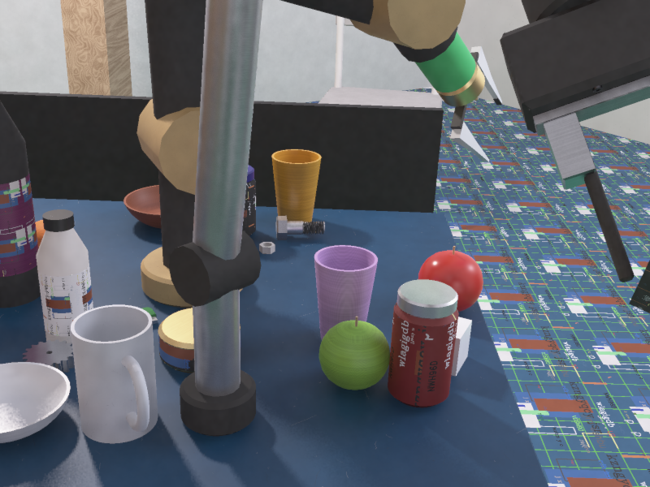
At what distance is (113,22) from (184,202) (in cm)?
186.3

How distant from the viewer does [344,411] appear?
0.722 meters

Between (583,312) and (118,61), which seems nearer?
(583,312)

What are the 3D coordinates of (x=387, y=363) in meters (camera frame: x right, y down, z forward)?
(0.060, 0.117, 0.741)

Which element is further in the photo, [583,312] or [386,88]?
[386,88]

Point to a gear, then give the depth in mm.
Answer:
(51, 355), 769 mm

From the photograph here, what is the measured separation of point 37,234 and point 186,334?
28.6 cm

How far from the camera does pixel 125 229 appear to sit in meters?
1.115

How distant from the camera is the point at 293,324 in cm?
87.4

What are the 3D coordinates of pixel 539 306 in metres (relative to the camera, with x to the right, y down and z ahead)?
(0.656, 0.193, 2.332)

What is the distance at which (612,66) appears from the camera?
39.1 centimetres

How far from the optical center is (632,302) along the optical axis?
463 millimetres

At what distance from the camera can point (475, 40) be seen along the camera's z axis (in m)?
5.005

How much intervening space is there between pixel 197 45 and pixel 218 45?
281 millimetres

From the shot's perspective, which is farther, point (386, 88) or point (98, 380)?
point (386, 88)

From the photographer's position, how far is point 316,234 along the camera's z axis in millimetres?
1121

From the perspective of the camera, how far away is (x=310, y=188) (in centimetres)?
112.8

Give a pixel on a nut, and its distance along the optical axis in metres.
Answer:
(266,247), 1.048 metres

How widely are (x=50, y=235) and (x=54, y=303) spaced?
0.072 m
